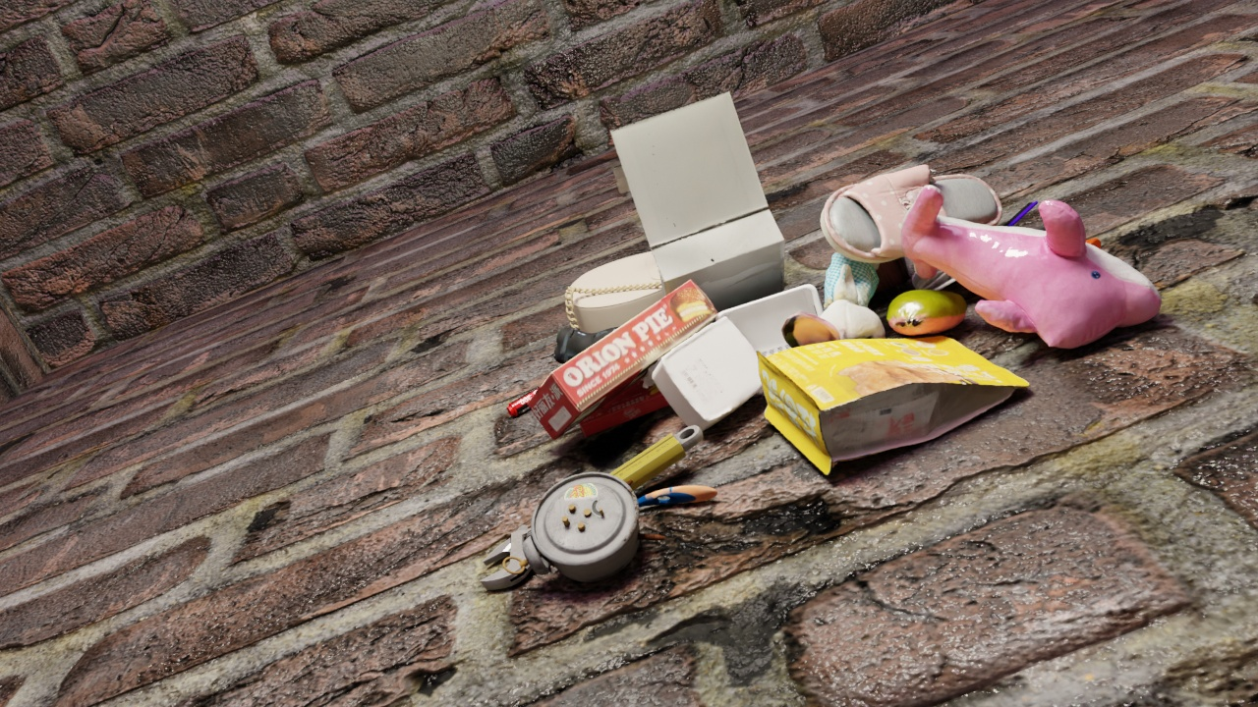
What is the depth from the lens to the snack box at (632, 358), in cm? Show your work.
Edges: (536, 419), (702, 290)
Real span across the view ≈ 25.8 cm
Span in the image = √((702 − 536)² + (419 − 290)²) = 210 px
Focal length ≈ 900 px
Distance = focal length × real span / span in the image = 900 × 25.8 / 210 = 110.6 cm
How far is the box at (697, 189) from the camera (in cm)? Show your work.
Edges: (669, 111), (734, 307)
Real span across the view ≈ 27.1 cm
Span in the image = √((734 − 669)² + (307 − 111)²) = 206 px
Distance = focal length × real span / span in the image = 900 × 27.1 / 206 = 118.4 cm
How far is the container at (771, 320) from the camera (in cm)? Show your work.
Edges: (726, 318), (816, 287)
Real span across the view ≈ 12.0 cm
Span in the image = √((816 − 726)² + (318 − 287)²) = 95 px
Distance = focal length × real span / span in the image = 900 × 12.0 / 95 = 113.7 cm
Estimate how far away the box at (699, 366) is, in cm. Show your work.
Edges: (668, 404), (751, 344)
Real span across the view ≈ 12.1 cm
Span in the image = √((751 − 668)² + (404 − 344)²) = 102 px
Distance = focal length × real span / span in the image = 900 × 12.1 / 102 = 106.8 cm
